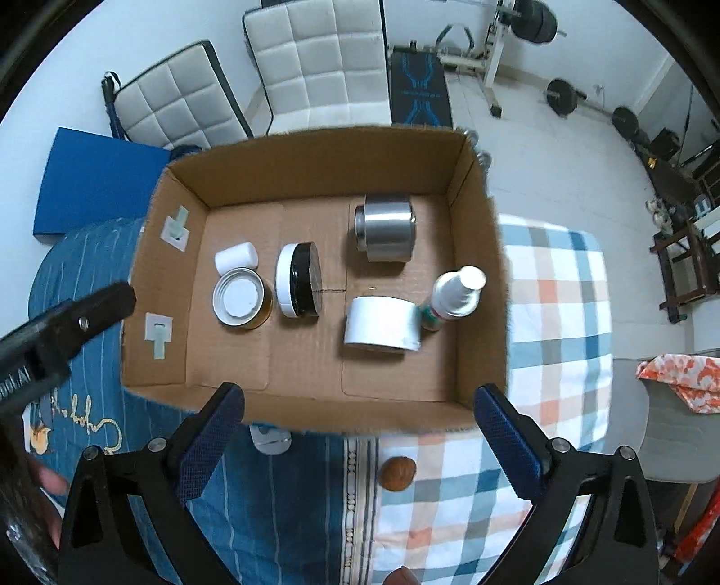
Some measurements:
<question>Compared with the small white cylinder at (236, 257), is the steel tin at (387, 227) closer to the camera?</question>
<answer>Yep</answer>
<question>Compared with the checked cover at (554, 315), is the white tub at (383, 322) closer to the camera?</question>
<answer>Yep</answer>
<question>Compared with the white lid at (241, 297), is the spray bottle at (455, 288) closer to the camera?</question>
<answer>Yep</answer>
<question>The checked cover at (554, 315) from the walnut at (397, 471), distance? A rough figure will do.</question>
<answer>I get 10 inches.</answer>
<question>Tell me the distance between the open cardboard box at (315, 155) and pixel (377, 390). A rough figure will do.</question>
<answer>Around 10 inches.</answer>
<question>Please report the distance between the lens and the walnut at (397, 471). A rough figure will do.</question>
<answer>It's 10 inches away.</answer>
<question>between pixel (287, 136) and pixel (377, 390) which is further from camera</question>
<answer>Pixel (377, 390), it's more distant.</answer>
